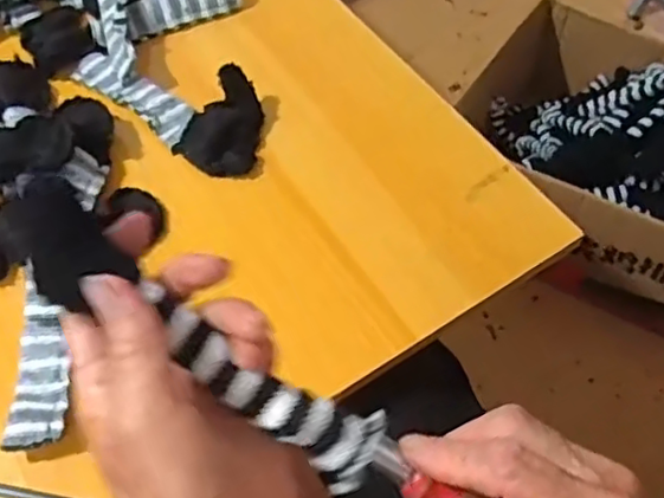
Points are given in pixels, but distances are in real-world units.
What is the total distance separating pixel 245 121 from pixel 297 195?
0.069 m

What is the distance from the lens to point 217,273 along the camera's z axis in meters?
0.287

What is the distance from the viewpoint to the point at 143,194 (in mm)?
517

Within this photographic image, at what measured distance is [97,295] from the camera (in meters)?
0.271

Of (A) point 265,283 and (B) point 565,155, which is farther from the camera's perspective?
(B) point 565,155

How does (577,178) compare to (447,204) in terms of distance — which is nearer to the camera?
(447,204)

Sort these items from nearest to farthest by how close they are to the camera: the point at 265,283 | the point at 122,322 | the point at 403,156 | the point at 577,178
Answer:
the point at 122,322 → the point at 265,283 → the point at 403,156 → the point at 577,178

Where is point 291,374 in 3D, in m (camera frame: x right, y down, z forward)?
(-0.024, 0.075, 0.438)

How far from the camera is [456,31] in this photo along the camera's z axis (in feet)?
4.393

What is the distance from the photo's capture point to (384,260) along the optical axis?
486mm

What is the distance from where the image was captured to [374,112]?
548 millimetres

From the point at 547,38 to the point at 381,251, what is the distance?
0.719 m

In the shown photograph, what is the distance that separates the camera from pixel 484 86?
3.378 ft

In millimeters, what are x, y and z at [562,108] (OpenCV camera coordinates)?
(320, -195, 1010)

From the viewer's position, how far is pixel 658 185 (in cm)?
89.5

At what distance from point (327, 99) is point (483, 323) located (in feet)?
1.803

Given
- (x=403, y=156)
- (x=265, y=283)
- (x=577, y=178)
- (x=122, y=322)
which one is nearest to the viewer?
(x=122, y=322)

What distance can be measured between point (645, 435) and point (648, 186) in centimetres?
32.9

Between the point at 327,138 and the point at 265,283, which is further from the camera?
the point at 327,138

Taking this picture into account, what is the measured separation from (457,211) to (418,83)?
120 mm

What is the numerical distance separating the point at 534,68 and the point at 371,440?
0.912m

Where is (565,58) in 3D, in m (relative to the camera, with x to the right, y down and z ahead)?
(0.348, -0.285, 1.090)

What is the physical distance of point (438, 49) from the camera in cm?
132.7
